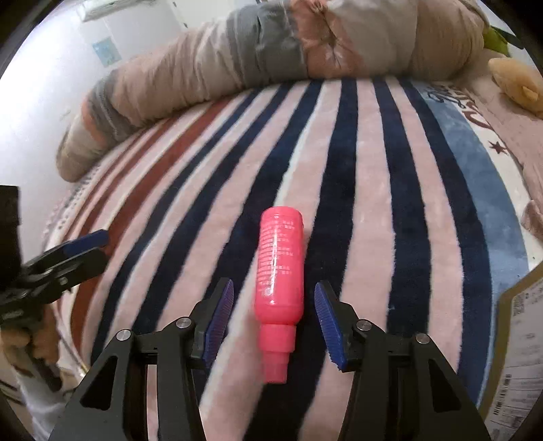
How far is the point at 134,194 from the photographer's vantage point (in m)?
0.293

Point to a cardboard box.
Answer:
[516, 339]

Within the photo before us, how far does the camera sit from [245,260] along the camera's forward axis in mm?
169

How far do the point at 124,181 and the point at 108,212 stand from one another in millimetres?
82

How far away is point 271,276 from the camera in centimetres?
12.4

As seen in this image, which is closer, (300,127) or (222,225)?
(222,225)

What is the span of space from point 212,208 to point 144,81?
48.7 centimetres

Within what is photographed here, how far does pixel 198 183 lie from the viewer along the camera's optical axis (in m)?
0.250

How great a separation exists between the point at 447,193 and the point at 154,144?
54.0 cm

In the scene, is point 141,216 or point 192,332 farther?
point 141,216

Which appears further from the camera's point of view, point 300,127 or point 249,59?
point 249,59

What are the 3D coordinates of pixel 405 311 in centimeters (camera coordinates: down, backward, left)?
(5.3, -11.0, -8.9)

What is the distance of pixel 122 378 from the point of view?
0.041 metres

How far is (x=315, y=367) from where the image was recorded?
10.9 cm

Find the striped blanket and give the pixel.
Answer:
(373,170)

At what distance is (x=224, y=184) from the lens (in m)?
0.231

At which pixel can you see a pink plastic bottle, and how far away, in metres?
(280, 271), 0.125 metres

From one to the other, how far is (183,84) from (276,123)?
12.32 inches

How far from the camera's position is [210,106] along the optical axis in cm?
43.9

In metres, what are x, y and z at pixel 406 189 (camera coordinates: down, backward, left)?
(-0.039, -0.161, -0.124)
